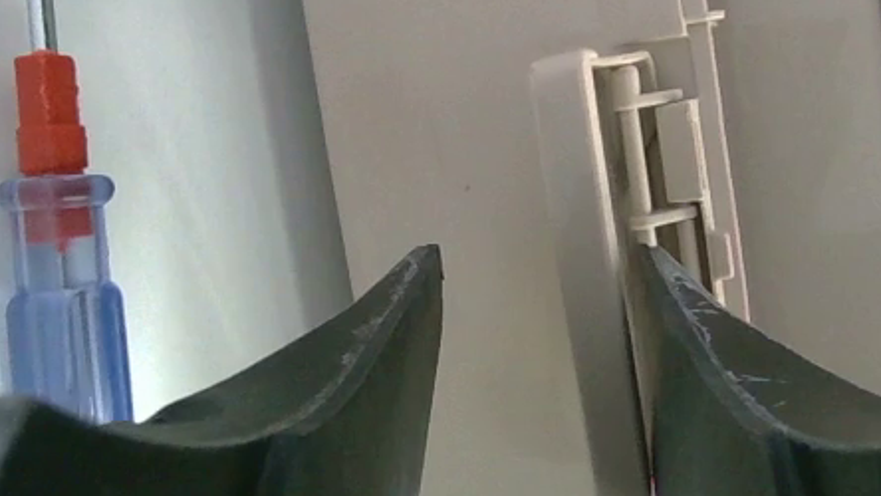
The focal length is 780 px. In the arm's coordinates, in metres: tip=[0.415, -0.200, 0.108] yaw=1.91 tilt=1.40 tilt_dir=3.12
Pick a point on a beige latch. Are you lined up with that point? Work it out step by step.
Beige latch: pixel (586, 284)
Going straight down, the gripper lands at: (536, 264)
Offset right in the image ≈ 0.001 m
Offset up in the image ≈ -0.005 m
Image right, in the arm's axes = (cos(yaw), sin(yaw)) = (cos(1.91), sin(1.91)) = (-0.333, 0.943)
Image up, in the arm's axes = (-sin(yaw), cos(yaw)) = (-0.943, -0.333)
Move = offset right * image right + offset up * image up = 0.001 * (-0.333, 0.943) + (-0.005) * (-0.943, -0.333) = (0.004, 0.003) m
Target = tip + move = (0.415, -0.200) + (0.004, 0.003) = (0.419, -0.197) m
Length of the move = sqrt(0.004^2 + 0.003^2) = 0.005 m
Lined up (within 0.02 m)? 0.005 < 0.02, so yes
